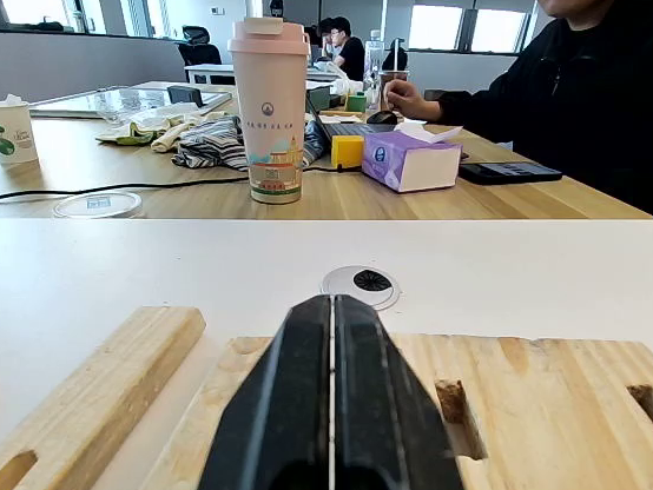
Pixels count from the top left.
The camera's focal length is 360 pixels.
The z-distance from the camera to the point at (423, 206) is 0.45 m.
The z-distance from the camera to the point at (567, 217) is 0.43 m.
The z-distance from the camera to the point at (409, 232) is 0.36 m.
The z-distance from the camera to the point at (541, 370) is 0.17 m.
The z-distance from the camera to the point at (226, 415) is 0.06 m.
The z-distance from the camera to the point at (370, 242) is 0.34 m.
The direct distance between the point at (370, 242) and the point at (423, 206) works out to 0.14 m.
